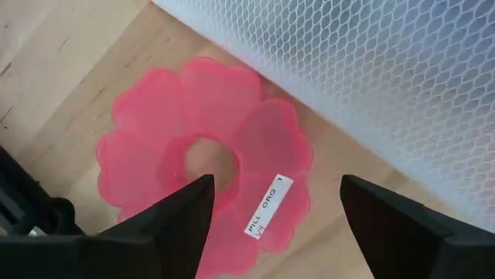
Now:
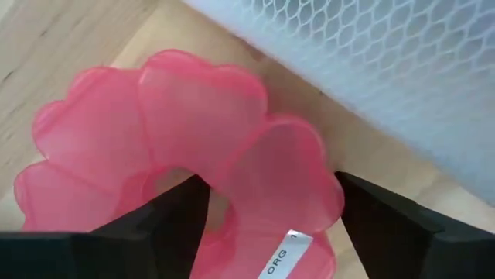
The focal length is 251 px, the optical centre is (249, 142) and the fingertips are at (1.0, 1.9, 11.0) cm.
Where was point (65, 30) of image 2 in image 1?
[141, 65]
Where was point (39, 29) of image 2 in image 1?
[123, 64]
